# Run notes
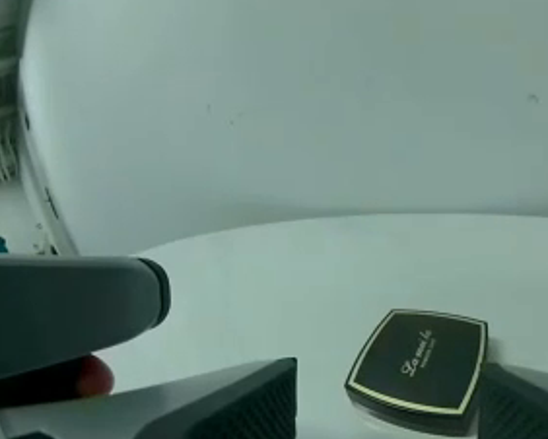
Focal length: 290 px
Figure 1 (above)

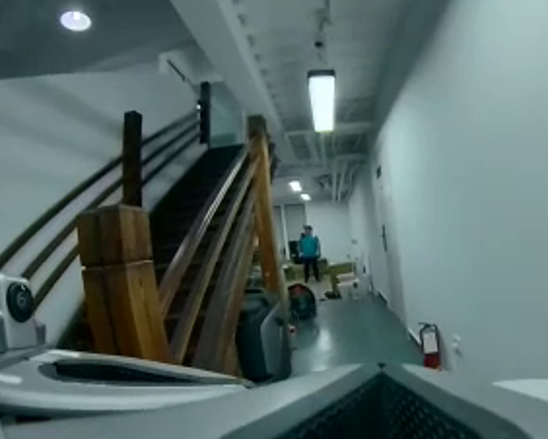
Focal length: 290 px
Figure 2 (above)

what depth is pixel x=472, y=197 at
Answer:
105.3 cm
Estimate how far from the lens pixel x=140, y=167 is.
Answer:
325.5 cm
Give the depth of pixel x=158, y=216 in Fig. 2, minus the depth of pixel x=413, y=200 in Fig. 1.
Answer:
320.0 cm
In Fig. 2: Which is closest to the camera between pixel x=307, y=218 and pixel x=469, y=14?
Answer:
pixel x=469, y=14
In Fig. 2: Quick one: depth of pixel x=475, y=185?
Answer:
102.1 cm
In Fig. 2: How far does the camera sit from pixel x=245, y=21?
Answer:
185.3 cm
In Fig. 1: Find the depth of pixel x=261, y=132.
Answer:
47.6 cm
